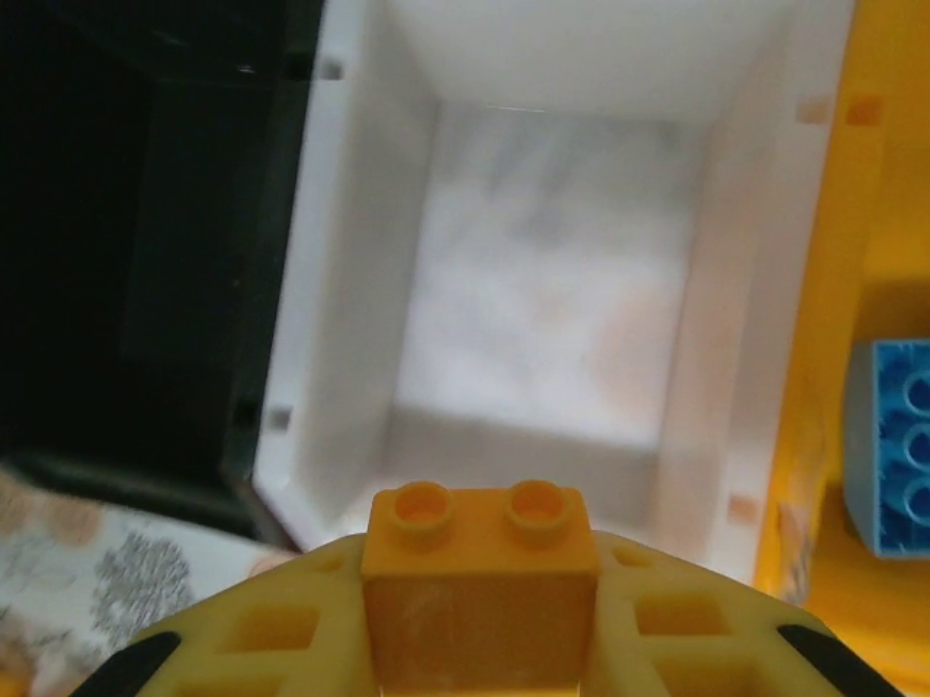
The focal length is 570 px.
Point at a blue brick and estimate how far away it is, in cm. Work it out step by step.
Location: (894, 443)
Endpoints: (887, 340), (887, 558)
Apparent span = 558 - 340 = 218 px
Actual span: about 6.5 cm
Distance = focal length * actual span / apparent span = 570 * 6.5 / 218 = 17.0 cm
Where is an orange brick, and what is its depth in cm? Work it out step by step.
Location: (480, 581)
Endpoints: (364, 588), (596, 585)
Apparent span = sqrt((596 - 364)^2 + (588 - 585)^2) = 232 px
Actual span: about 2.9 cm
Distance = focal length * actual span / apparent span = 570 * 2.9 / 232 = 7.1 cm
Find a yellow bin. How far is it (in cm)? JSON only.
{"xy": [829, 291], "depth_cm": 12.0}
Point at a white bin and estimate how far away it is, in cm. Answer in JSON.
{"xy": [538, 291], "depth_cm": 20.8}
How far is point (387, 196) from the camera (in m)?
0.175
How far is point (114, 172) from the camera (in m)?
0.219
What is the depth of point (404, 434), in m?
0.217
